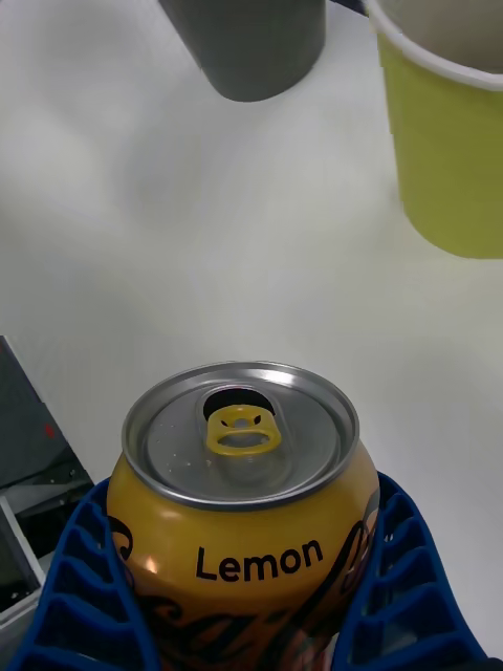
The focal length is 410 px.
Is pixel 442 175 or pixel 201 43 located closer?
pixel 442 175

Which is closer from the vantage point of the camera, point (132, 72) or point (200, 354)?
point (200, 354)

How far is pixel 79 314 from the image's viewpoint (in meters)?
0.526

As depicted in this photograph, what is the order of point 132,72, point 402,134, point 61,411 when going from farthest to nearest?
1. point 132,72
2. point 61,411
3. point 402,134

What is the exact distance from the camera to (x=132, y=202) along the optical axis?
548 millimetres

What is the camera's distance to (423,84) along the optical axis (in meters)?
0.206

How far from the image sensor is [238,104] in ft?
1.728

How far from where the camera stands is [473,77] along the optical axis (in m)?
0.175

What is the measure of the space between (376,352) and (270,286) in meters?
0.132

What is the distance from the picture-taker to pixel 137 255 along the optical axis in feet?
1.707

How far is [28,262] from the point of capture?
1.911ft

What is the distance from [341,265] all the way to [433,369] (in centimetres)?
13.7

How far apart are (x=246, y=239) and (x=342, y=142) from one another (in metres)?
0.152

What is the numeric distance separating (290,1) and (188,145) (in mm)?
203

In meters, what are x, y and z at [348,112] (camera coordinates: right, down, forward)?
(0.115, -0.257, 0.465)

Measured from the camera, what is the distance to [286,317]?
1.419 ft

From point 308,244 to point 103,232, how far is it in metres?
0.283

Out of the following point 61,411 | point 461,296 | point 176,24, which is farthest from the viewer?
point 61,411

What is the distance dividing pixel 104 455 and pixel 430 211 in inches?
16.09

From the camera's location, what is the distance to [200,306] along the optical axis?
0.470 m

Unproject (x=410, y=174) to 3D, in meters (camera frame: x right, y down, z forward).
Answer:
(0.121, -0.122, 0.305)

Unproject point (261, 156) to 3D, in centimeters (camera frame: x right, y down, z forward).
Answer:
(1.7, -22.0, 49.5)

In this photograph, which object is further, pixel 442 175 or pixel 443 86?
pixel 442 175
